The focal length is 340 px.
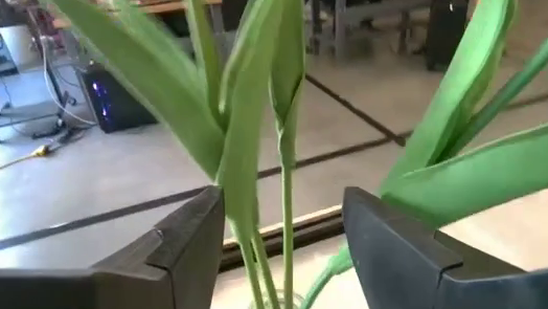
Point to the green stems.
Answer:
(254,163)

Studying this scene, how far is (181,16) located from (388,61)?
205.4cm

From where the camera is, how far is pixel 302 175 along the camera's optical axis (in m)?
1.950

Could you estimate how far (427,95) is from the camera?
8.810 ft

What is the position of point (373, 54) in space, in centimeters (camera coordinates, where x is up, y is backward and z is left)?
(106.2, -364.1, -106.2)

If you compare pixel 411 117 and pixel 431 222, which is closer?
pixel 431 222

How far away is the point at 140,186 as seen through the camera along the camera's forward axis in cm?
197.7

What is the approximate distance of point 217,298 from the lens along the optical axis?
323 millimetres

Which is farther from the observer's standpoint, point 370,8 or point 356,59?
point 356,59

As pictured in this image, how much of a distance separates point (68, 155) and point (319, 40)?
8.887ft

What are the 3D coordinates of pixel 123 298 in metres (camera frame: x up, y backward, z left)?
(-0.018, -0.042, 0.019)

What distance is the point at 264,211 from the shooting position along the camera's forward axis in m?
1.709

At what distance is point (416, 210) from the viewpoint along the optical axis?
0.331 feet

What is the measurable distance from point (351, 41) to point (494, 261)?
3.942 m

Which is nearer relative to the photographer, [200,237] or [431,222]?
[200,237]

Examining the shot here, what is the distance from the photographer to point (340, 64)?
11.446 ft

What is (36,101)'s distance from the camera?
3024 mm

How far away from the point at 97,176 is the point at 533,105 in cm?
299.4
